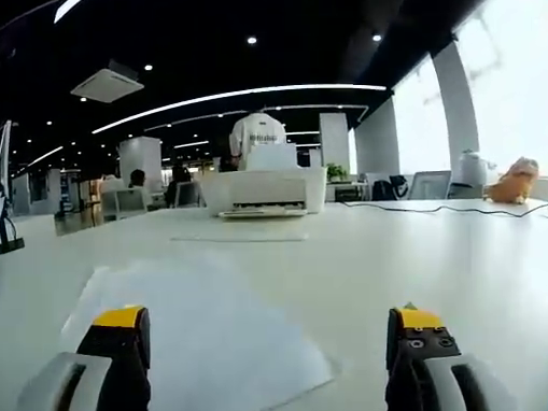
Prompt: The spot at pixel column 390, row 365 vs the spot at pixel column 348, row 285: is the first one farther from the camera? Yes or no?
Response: no

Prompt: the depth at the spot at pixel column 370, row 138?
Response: 5.60 m

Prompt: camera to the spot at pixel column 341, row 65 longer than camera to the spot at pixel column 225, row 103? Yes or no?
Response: no

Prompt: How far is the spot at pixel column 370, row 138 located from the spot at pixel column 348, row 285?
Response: 6.25 m

